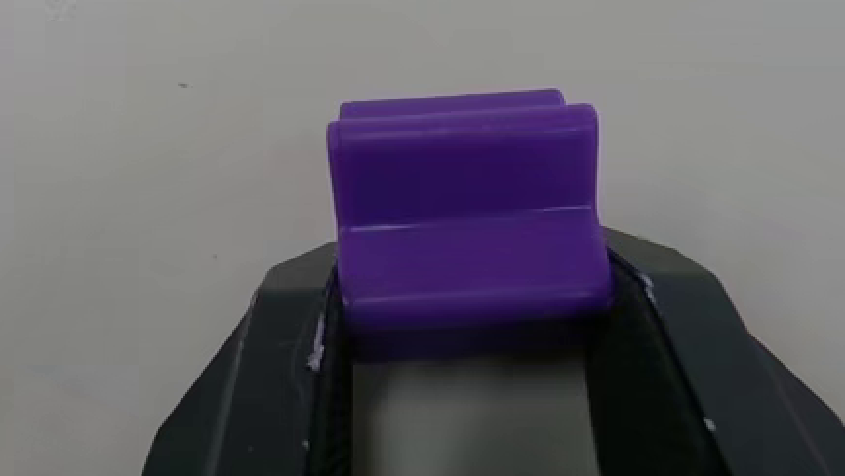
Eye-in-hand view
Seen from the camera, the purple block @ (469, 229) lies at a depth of 8.5 centimetres.
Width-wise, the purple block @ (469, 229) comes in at 2.9 centimetres.
